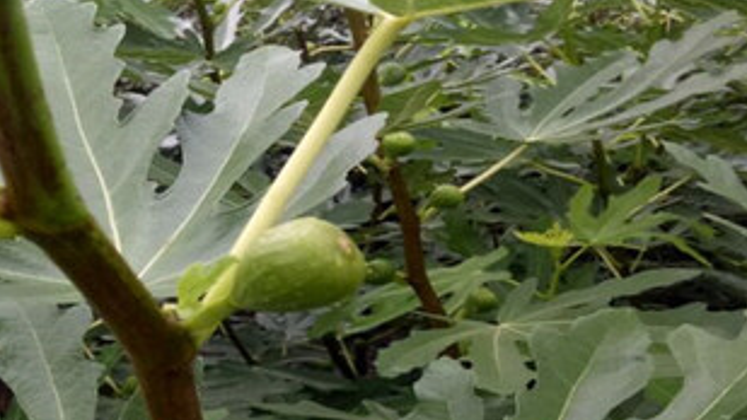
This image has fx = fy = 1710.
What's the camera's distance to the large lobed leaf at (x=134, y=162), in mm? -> 583 mm, roughly.
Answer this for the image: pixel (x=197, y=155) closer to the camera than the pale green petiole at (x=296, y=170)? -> no
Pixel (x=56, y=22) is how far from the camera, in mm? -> Roughly 602 mm from the viewpoint.
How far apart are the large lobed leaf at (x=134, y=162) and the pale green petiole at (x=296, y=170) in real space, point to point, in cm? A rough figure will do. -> Around 12 cm, point to point.
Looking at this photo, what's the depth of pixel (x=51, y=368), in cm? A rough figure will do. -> Around 61 cm.
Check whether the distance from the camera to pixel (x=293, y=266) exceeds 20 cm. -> yes
